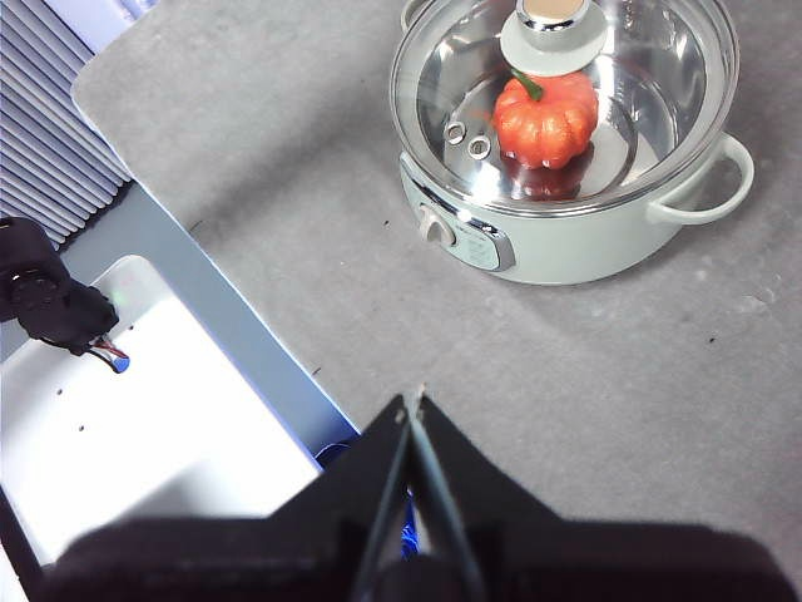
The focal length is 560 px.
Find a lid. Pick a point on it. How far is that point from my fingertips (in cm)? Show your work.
Where the fingertips would meet: pixel (410, 408), depth ≈ 13.4 cm
Lid: pixel (664, 72), depth ≈ 44.8 cm
Ahead = object depth - fingertip depth = 44.8 - 13.4 = 31.4 cm
Right of the fingertips ≈ 20.0 cm
Down from the fingertips ≈ -20.5 cm
Total distance = √(ahead² + right² + down²) = √(31.4² + 20.0² + (-20.5)²) = 42.5 cm
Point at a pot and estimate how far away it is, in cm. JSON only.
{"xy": [580, 222], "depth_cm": 37.3}
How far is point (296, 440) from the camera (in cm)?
49.7
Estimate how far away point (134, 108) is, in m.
0.687
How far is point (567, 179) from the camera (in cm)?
49.0
